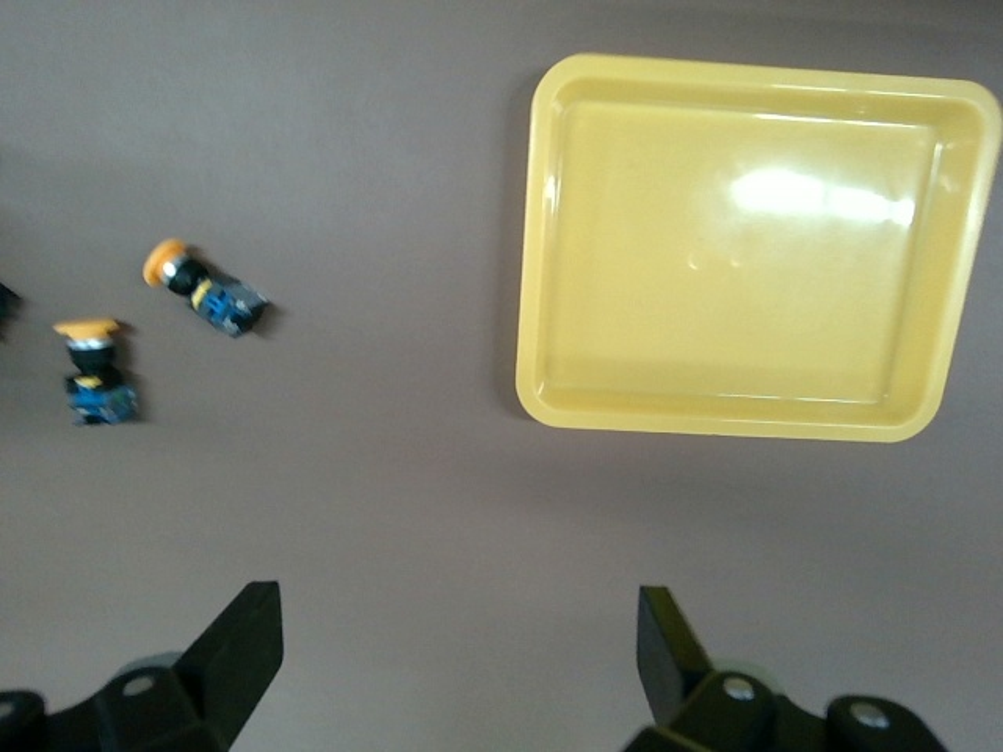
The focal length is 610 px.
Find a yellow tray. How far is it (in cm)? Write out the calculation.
Position in the image: (754, 235)
Edge pixels: (525, 237), (971, 267)
Apparent span = sqrt((971 - 525)^2 + (267 - 237)^2) = 447 px
True span: about 33.4 cm
Depth = focal length * true span / apparent span = 610 * 33.4 / 447 = 45.6 cm
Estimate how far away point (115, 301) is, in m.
0.47
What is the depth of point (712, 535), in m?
0.52
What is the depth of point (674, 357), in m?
0.48
